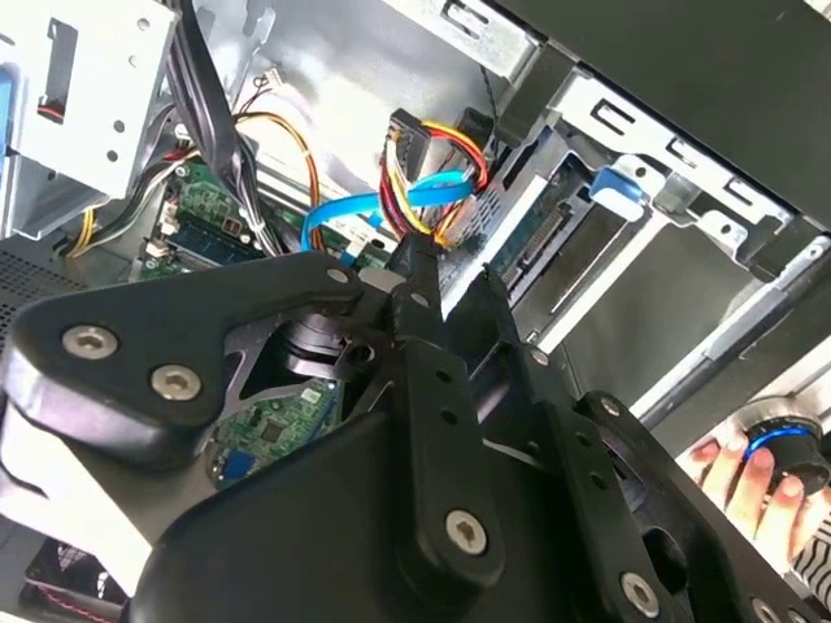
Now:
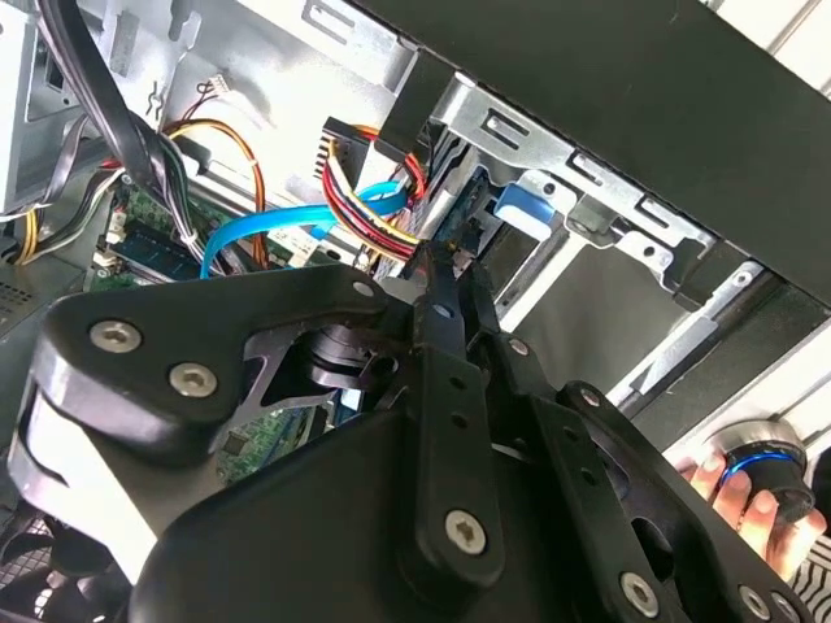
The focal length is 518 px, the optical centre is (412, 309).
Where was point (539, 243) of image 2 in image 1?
[625, 223]
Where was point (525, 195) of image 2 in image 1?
[617, 178]
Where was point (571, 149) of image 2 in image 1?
[672, 135]
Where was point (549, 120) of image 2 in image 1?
[658, 108]
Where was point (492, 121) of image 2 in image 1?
[603, 110]
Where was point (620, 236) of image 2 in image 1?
[694, 217]
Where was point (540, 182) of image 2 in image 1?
[633, 166]
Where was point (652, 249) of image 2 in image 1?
[729, 227]
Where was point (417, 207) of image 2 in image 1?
[485, 194]
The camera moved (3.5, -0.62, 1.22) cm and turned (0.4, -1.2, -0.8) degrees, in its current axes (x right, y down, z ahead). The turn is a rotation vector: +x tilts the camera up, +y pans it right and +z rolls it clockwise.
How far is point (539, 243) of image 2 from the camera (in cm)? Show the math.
Same point in image 1: (625, 223)
Lens distortion: small
With the camera's turn undone = (625, 223) rotated by (-0.4, 1.2, 0.8) degrees = (639, 229)
Disparity in x = 639 - 539 = 100 px
Pixels from centre = 639 - 412 = 227 px
Depth = (focal length × move right - pixels from centre × move ahead) / disparity = (518 × 3.5 - 227 × 1.22) / 100 = (1813 - 276.94) / 100 = 1536.06 / 100 = 15.4 cm
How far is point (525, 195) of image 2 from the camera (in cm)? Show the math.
Same point in image 1: (617, 178)
Lens distortion: small
With the camera's turn undone = (617, 178) rotated by (-0.4, 1.2, 0.8) degrees = (631, 184)
Disparity in x = 631 - 525 = 106 px
Pixels from centre = 631 - 412 = 219 px
Depth = (focal length × move right - pixels from centre × move ahead) / disparity = (518 × 3.5 - 219 × 1.22) / 106 = (1813 - 267.18) / 106 = 1545.82 / 106 = 14.6 cm
